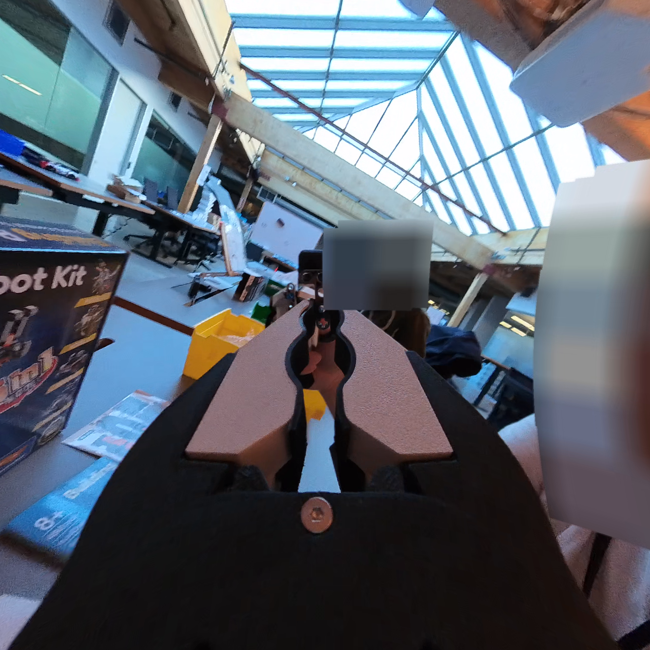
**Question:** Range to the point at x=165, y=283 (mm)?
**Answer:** approximately 1012 mm

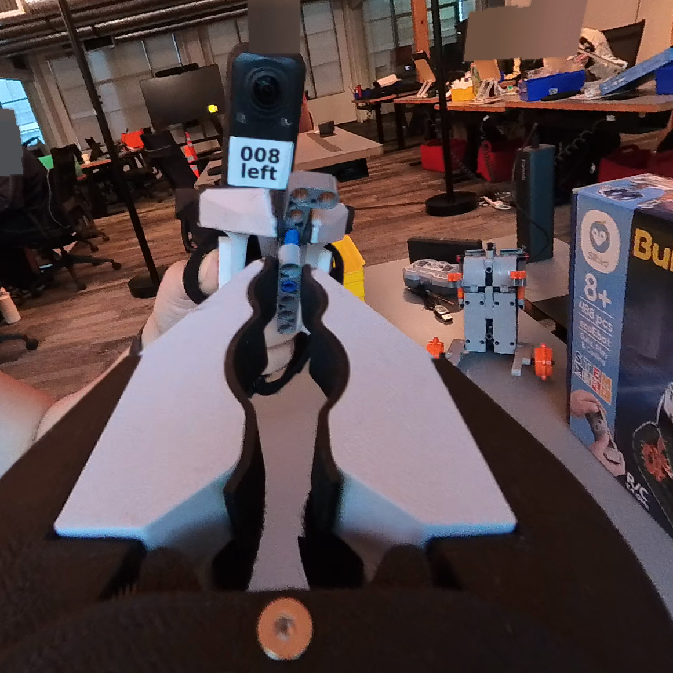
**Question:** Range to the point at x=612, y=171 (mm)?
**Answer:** approximately 2913 mm

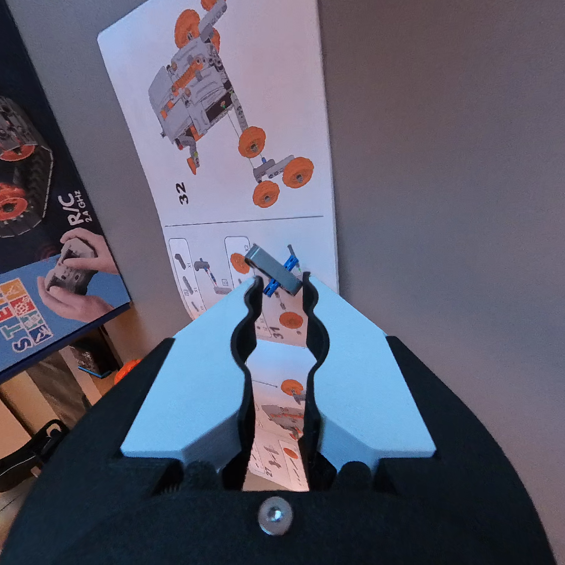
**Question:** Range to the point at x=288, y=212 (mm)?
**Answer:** approximately 155 mm

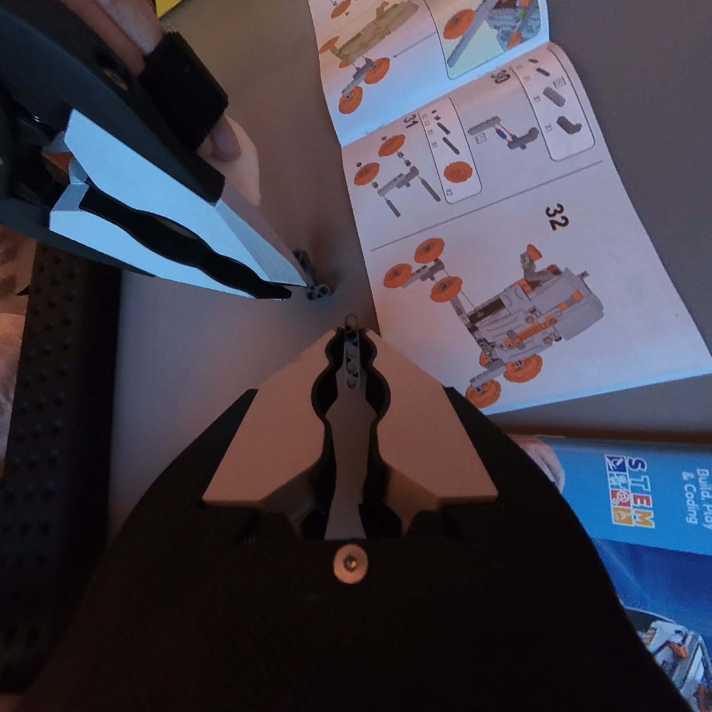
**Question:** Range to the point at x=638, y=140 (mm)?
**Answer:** approximately 138 mm

